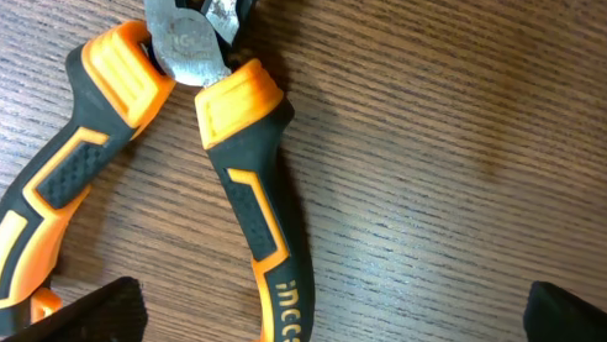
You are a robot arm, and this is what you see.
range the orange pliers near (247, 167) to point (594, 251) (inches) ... 4
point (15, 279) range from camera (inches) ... 4
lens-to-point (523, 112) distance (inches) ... 4
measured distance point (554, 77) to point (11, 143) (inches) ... 6
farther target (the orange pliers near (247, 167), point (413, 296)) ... point (413, 296)
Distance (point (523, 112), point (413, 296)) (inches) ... 3
